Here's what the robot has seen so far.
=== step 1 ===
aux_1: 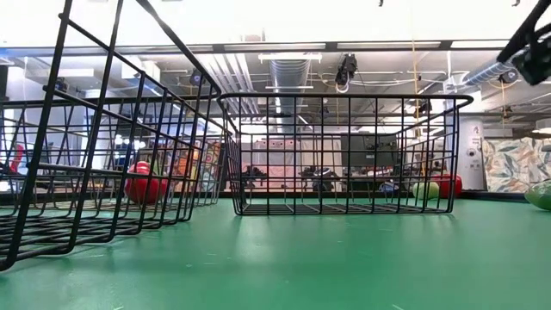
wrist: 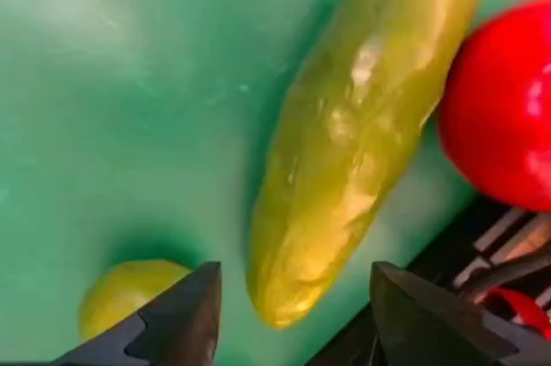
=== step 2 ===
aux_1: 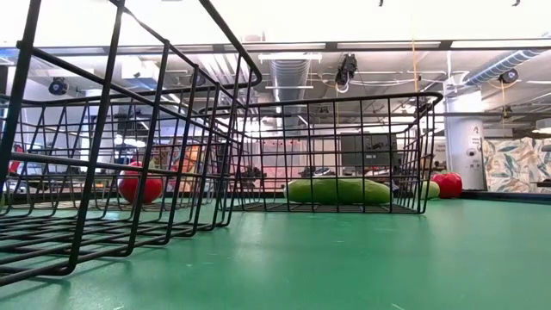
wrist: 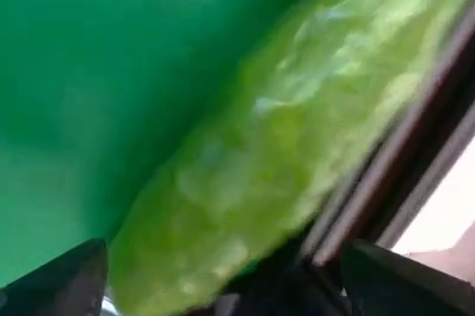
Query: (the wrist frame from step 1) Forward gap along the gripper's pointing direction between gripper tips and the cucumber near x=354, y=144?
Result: Close to 3.8cm.
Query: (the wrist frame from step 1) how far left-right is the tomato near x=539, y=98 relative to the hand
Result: About 7.6cm right.
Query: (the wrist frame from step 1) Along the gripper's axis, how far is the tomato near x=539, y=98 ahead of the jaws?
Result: Approximately 3.5cm.
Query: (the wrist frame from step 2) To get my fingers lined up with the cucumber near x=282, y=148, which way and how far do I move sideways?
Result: I'd say 1.5cm right.
